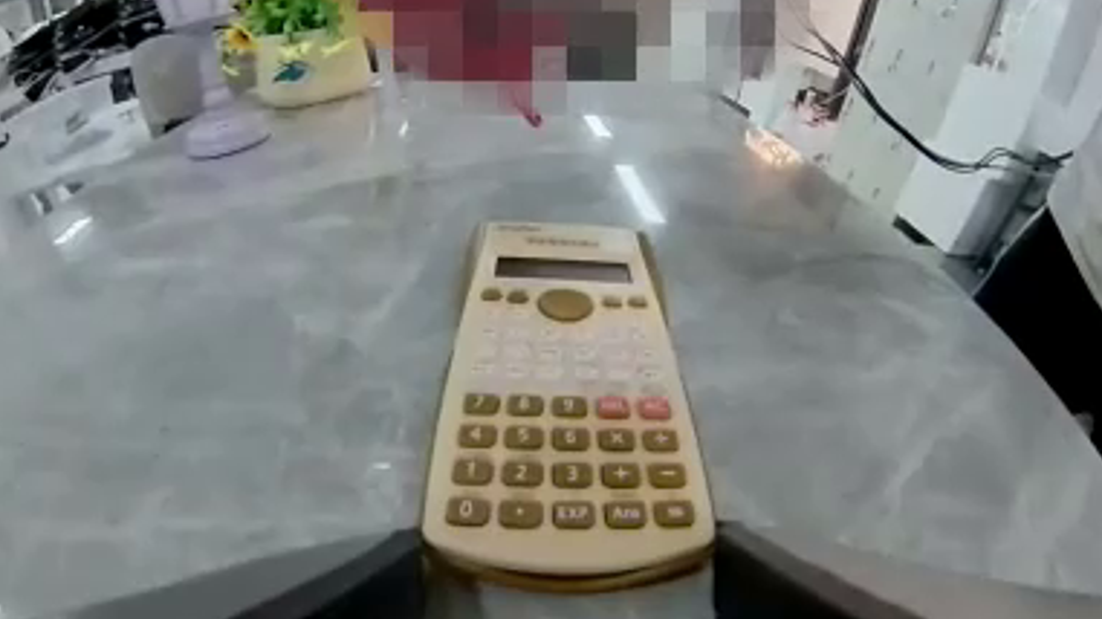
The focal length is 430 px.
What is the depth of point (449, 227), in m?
0.23
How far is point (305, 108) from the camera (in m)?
0.40
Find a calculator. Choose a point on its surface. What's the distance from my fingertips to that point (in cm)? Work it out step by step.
Where the fingertips would meet: pixel (593, 518), depth ≈ 11.0 cm
Calculator: pixel (568, 478), depth ≈ 10.3 cm
Forward = object depth − fingertip depth = 10.3 − 11.0 = -0.7 cm
Right of the fingertips ≈ -0.7 cm
Down from the fingertips ≈ -1.4 cm
Straight-line distance = √(forward² + right² + down²) = √((-0.7)² + (-0.7)² + (-1.4)²) = 1.7 cm
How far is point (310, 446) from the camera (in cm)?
12.1
